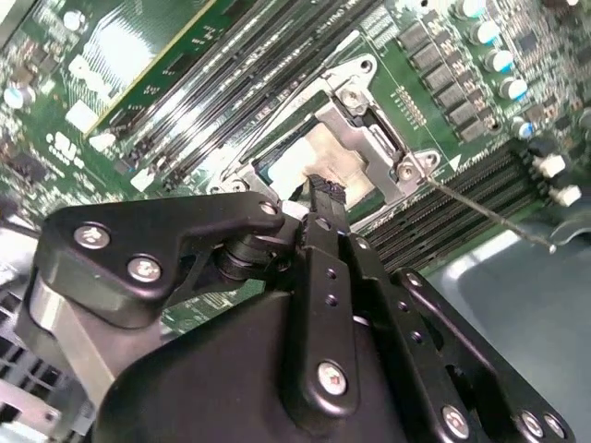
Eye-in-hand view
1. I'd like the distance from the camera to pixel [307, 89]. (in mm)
approx. 164 mm
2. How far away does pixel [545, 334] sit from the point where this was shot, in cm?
approx. 16 cm
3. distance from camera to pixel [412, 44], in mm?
approx. 150 mm
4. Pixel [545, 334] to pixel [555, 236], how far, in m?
approx. 0.05 m
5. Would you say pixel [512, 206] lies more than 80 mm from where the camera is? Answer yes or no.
yes
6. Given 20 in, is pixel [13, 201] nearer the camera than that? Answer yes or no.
yes
